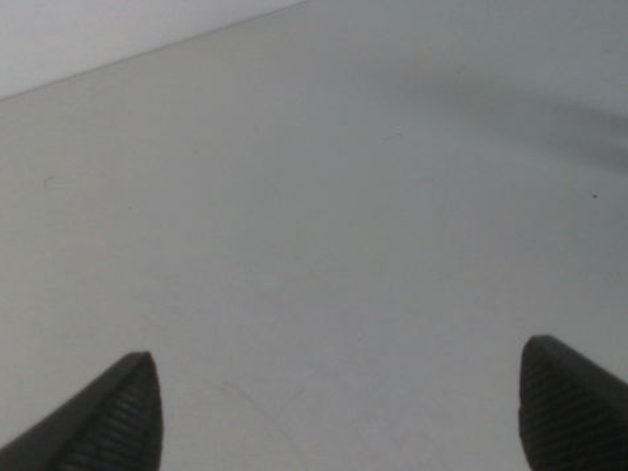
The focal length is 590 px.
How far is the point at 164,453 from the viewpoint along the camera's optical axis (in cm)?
32.5

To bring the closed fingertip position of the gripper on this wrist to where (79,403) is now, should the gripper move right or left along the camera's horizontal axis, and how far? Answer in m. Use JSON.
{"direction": "left", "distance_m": 0.044}

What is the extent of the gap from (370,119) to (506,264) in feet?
0.571

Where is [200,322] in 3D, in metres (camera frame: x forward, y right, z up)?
(0.376, -0.071, -0.055)

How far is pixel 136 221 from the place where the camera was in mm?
434

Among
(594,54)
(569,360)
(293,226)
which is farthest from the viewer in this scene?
(594,54)

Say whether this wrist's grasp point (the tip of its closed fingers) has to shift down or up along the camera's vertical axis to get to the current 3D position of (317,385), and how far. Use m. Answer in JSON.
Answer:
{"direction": "down", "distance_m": 0.058}

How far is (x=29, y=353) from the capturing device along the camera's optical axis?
37.0 centimetres

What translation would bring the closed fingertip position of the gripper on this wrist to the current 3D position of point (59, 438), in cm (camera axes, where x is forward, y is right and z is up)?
(-3.5, -4.3, 0.1)

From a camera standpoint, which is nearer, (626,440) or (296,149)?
(626,440)

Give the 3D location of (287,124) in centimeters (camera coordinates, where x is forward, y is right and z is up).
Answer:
(49.3, -2.2, 9.2)

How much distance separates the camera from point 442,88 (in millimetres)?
512

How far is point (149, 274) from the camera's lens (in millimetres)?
403

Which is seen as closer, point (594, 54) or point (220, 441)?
point (220, 441)

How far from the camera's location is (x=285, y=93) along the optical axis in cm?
51.9

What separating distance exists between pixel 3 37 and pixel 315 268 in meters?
0.328

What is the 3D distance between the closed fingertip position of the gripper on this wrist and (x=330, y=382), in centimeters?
23.3

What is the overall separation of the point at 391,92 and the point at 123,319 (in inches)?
11.45

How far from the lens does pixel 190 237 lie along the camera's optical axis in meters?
0.421

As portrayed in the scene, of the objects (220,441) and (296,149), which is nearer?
(220,441)

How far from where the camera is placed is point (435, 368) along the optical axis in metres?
0.346

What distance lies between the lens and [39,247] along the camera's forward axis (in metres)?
0.424

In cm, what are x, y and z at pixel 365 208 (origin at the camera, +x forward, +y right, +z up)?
(42.9, 3.8, 2.0)

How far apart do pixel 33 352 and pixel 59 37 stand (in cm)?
28.5

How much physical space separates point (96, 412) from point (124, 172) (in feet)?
1.316

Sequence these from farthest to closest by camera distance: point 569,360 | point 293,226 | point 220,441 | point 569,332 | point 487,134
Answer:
1. point 487,134
2. point 293,226
3. point 569,332
4. point 220,441
5. point 569,360

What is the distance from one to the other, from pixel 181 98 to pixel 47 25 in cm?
12.1
